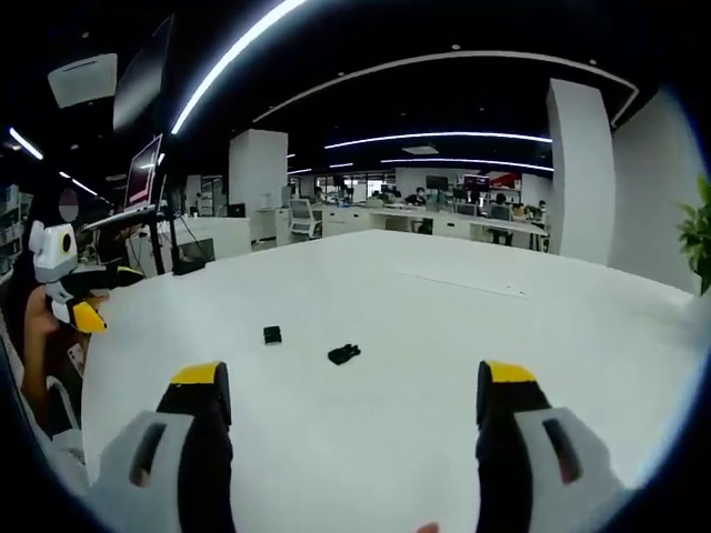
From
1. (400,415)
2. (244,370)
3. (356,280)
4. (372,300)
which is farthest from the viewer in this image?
(356,280)

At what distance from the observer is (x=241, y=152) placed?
4312 millimetres

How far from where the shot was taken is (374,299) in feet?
1.22

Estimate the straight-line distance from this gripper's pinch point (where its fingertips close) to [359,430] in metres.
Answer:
0.07

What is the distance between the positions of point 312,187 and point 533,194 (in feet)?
17.92

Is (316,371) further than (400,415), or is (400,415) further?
(316,371)

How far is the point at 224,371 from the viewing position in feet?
0.33

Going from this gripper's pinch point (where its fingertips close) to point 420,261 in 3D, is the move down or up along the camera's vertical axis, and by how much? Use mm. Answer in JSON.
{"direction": "up", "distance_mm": 66}

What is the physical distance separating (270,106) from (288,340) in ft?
15.22

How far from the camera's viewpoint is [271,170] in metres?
4.64

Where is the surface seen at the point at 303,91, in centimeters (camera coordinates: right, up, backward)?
(-82.9, 286.2, -298.4)

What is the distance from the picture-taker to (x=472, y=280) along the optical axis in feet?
1.48

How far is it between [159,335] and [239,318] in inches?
5.08

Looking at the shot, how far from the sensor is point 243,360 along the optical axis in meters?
0.21

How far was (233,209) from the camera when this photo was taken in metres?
4.46

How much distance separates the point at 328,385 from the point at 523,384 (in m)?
0.16

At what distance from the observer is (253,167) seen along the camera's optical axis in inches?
170.28

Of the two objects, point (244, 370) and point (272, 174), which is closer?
point (244, 370)

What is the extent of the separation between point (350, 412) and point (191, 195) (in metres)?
6.07

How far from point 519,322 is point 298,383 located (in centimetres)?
30.9

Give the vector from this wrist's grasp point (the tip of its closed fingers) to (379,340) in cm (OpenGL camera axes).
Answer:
(1.8, -3.2, -13.2)

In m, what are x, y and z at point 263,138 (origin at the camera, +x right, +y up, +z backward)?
(-2.011, 2.833, -4.348)

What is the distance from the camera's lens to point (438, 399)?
0.17 meters

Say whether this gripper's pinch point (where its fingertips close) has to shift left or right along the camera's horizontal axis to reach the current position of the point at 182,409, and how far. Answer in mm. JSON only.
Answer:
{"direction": "left", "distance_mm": 76}

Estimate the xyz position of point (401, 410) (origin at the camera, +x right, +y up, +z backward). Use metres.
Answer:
(0.038, -0.118, -0.160)

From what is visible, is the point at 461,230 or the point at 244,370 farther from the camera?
the point at 461,230

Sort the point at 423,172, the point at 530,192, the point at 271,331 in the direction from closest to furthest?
the point at 271,331, the point at 530,192, the point at 423,172
